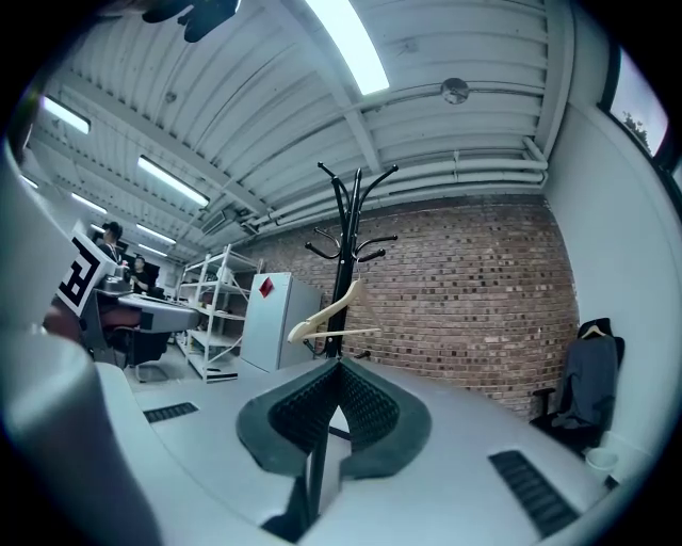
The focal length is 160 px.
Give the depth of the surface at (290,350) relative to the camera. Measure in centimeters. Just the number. 122.1
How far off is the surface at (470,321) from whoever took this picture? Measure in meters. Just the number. 1.104
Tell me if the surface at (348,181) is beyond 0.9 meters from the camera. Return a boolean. true
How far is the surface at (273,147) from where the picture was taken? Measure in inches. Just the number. 55.4
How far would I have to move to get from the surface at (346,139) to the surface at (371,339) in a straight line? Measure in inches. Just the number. 77.2
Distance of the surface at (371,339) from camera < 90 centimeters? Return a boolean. false
